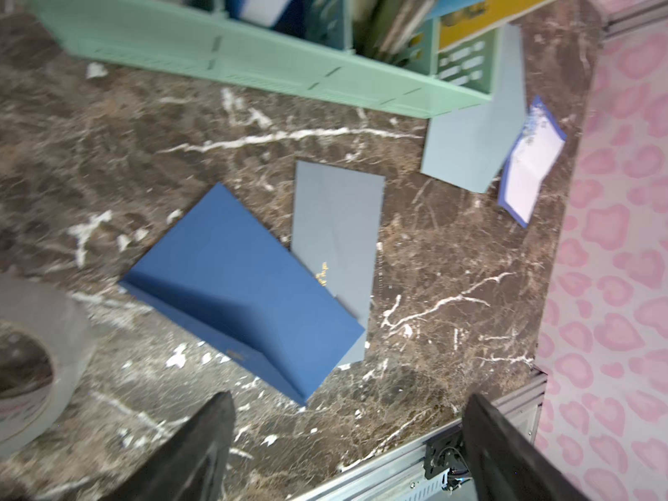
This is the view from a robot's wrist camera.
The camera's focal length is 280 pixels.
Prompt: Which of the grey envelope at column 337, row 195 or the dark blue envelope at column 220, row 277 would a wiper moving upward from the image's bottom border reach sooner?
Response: the dark blue envelope

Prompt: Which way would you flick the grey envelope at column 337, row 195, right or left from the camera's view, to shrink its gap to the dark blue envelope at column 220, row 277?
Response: left

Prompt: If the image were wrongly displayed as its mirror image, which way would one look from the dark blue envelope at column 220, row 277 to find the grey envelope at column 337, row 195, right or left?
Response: left

